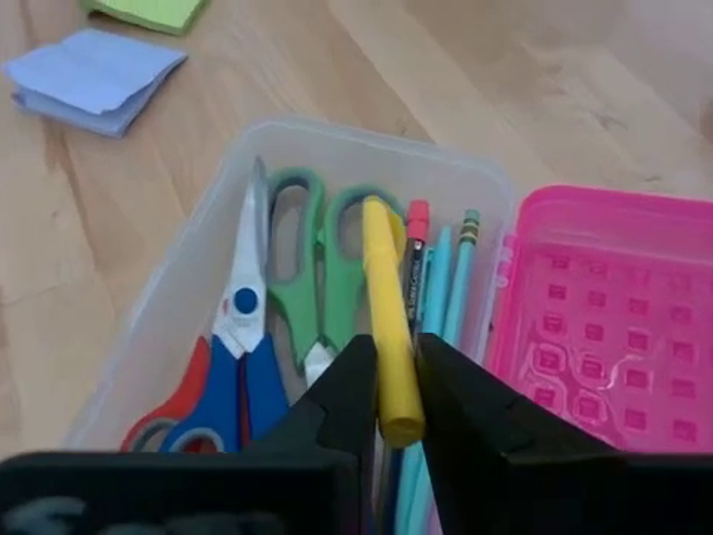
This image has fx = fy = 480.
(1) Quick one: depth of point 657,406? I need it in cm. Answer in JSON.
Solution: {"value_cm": 19.7}
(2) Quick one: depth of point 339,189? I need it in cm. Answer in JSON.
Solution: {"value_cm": 24.8}
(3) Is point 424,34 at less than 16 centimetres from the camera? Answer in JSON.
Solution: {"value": false}
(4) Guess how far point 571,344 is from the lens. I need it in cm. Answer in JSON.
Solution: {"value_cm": 21.0}
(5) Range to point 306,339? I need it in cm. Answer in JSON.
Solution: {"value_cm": 20.3}
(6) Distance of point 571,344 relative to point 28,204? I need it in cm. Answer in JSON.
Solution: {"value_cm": 27.8}
